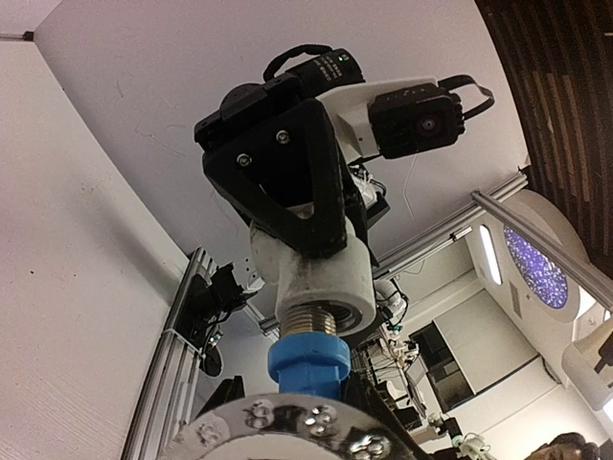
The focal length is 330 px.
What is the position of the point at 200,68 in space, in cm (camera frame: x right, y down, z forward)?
(-21.5, -34.2, 64.0)

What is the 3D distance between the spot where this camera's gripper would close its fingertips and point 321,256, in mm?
46

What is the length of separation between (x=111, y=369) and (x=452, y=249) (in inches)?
220.88

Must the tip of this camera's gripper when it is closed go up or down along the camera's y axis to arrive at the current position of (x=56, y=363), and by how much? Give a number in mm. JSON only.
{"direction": "down", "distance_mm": 130}

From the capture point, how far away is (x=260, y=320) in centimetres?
93.1

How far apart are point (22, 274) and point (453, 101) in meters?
0.52

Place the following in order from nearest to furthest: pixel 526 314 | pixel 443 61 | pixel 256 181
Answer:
1. pixel 256 181
2. pixel 443 61
3. pixel 526 314

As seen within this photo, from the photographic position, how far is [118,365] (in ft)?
1.37

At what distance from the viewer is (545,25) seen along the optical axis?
4.284 ft

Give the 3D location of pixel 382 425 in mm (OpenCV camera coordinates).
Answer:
(20, 47, 64)

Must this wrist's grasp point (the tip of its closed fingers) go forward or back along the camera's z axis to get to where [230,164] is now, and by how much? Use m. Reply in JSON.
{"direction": "forward", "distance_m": 0.052}

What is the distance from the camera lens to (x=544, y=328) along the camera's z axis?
128.86 inches

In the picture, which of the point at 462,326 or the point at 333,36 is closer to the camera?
the point at 333,36

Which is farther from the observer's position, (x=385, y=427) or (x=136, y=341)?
(x=136, y=341)

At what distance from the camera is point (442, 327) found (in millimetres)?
5348

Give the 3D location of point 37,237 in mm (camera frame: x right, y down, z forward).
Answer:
(-399, 20, 389)

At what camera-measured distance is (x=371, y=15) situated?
61.0cm

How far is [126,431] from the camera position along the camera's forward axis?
0.35 meters

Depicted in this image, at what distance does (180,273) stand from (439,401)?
5176 millimetres

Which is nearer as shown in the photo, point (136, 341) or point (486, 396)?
point (136, 341)

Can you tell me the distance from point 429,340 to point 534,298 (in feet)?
8.16

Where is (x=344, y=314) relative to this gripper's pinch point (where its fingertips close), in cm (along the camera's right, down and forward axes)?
(1.6, -1.9, 2.1)

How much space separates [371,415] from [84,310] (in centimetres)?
49.6

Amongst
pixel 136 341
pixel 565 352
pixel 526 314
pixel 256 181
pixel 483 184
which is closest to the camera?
pixel 256 181

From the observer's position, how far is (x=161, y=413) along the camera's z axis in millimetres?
425

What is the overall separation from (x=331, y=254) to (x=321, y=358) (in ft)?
0.12

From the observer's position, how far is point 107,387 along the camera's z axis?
37.5 centimetres
